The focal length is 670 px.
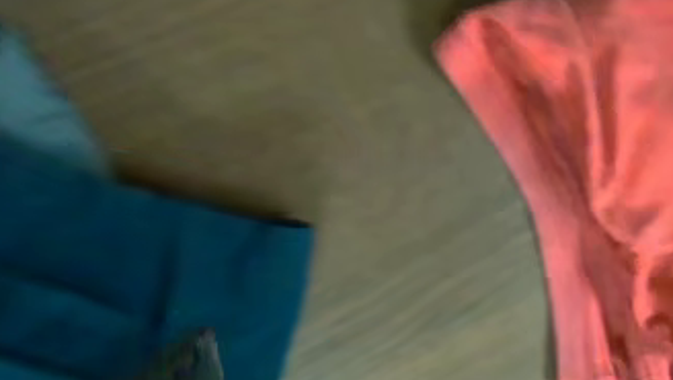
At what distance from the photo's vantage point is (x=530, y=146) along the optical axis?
31.5 centimetres

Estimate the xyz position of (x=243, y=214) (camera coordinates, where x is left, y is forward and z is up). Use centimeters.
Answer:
(4.2, 33.2, -1.1)

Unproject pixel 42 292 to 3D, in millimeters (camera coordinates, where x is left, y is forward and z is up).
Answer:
(103, 268, -36)

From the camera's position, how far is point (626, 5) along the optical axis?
27.9cm

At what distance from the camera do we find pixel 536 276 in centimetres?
33.5

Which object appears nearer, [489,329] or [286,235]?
[286,235]

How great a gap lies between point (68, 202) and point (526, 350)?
0.224 m

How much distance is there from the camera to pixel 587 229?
317 mm

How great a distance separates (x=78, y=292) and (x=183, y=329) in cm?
4.4

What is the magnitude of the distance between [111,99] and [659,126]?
0.254m

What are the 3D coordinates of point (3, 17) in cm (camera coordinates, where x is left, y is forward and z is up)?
(14.4, 31.7, 7.7)

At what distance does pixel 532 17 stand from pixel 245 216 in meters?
0.163

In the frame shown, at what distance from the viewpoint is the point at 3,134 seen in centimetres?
30.1

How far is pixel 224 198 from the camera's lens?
33.1cm

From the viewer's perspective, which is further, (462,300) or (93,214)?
(462,300)

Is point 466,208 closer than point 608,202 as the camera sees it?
No

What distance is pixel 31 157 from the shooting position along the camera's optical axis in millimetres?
288

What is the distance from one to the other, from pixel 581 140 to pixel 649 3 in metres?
0.071

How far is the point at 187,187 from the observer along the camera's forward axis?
0.330 meters

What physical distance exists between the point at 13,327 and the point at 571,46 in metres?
0.242

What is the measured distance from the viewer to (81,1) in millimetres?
314
